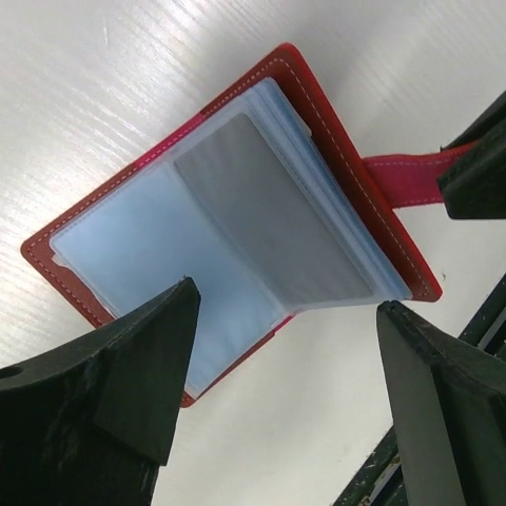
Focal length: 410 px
The gap between the jaw tips and the red cover at (285,65) is about 8.0cm.
